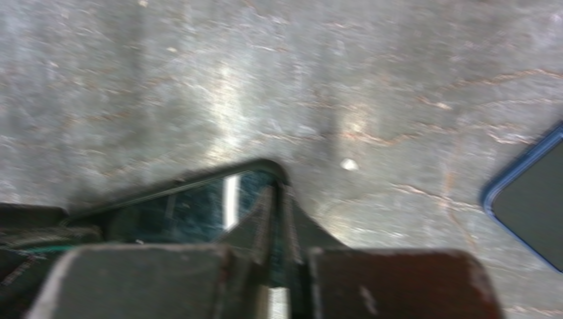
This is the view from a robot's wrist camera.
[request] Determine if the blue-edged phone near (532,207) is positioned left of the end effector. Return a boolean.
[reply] False
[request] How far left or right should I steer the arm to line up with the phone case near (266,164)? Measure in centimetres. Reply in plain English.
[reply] For the phone case near (266,164): 0.6 centimeters left.
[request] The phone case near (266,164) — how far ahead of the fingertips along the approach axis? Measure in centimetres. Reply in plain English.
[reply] I'd say 1.9 centimeters.
